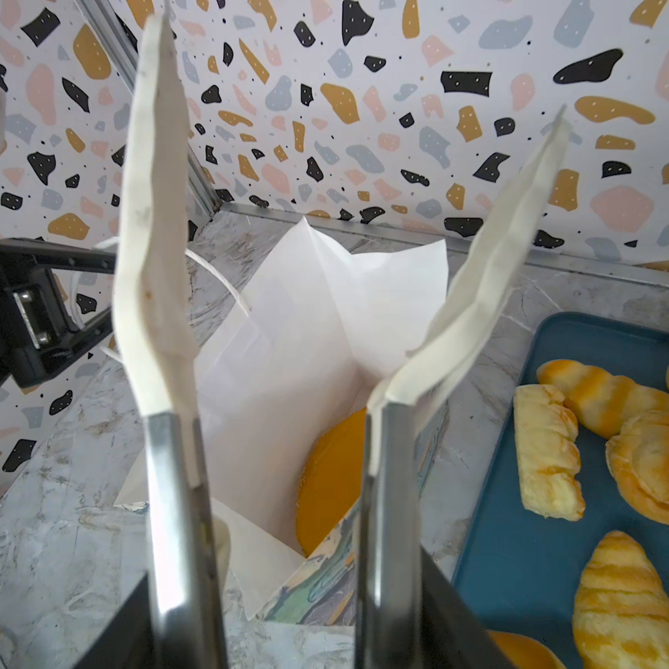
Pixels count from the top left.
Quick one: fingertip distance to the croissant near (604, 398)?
39.0 cm

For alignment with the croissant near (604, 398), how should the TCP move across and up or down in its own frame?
29.5 cm right; 12.2 cm down

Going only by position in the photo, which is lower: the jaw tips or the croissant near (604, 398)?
the jaw tips

